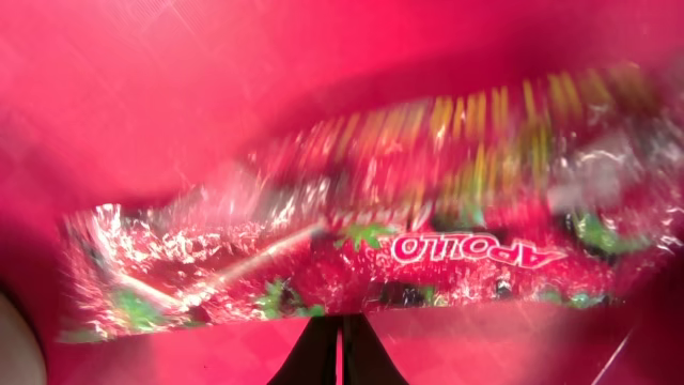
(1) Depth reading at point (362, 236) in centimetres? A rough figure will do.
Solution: 9 centimeters.
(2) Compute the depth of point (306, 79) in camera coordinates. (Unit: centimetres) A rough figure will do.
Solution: 7 centimeters.
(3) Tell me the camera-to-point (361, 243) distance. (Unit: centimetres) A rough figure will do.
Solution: 9 centimeters.
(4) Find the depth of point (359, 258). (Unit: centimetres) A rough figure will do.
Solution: 9 centimeters.
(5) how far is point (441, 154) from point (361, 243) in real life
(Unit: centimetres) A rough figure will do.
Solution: 3 centimeters.
